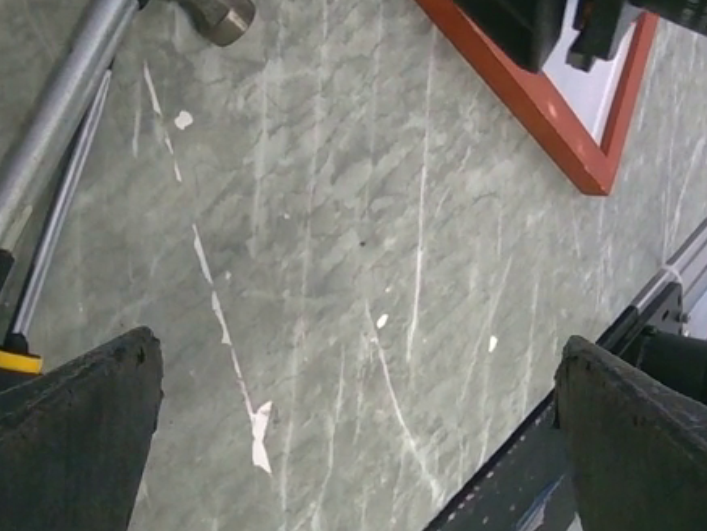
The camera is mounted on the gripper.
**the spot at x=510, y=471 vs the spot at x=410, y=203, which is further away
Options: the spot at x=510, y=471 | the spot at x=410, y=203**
the spot at x=510, y=471

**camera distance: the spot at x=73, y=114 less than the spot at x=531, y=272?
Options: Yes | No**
Yes

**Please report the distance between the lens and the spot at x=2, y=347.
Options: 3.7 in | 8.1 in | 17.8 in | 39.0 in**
8.1 in

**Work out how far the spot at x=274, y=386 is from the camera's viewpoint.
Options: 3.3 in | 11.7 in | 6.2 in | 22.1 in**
11.7 in

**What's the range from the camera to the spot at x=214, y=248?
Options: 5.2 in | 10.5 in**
10.5 in

